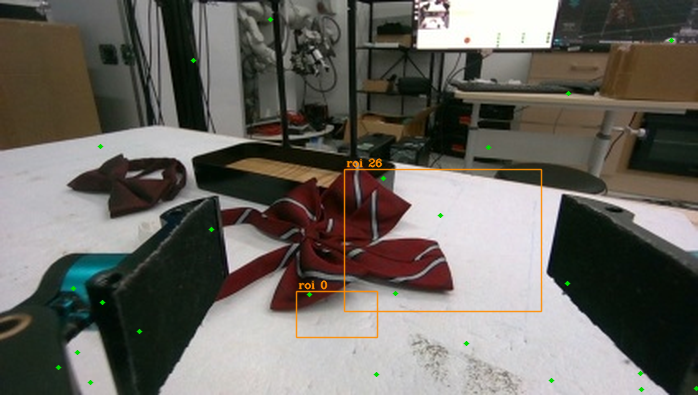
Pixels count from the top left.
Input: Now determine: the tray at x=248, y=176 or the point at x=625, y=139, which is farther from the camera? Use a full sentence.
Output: Between the point at x=625, y=139 and the tray at x=248, y=176, the one that lies farther from the camera is the point at x=625, y=139.
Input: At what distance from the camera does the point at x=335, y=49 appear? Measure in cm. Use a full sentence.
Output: From where the picture was taken, the point at x=335, y=49 is about 322.1cm away.
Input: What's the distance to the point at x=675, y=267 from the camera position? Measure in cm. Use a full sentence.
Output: The distance between the lens and the point at x=675, y=267 is 6.1cm.
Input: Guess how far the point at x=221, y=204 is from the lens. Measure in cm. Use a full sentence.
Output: The point at x=221, y=204 has a depth from the camera of 33.4cm.
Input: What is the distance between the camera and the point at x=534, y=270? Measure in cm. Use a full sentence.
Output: Along the camera's viewing axis, the point at x=534, y=270 is 23.8cm out.
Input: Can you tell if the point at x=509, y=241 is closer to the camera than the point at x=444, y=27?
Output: Yep
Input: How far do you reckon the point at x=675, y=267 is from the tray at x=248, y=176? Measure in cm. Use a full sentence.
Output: Measured in 3D, the distance from the point at x=675, y=267 to the tray at x=248, y=176 is 31.1cm.
